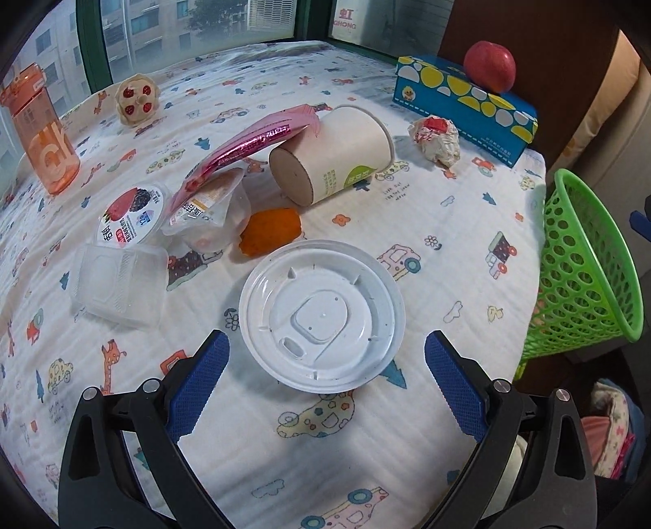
the white plastic lid breadth: 9.8 centimeters
the orange peel observed depth: 16.6 centimeters
the blue tissue box at (464,98) → the tipped paper cup at (334,163) length: 25.5 centimeters
greater camera distance (the pink wrapper, the tipped paper cup): The tipped paper cup
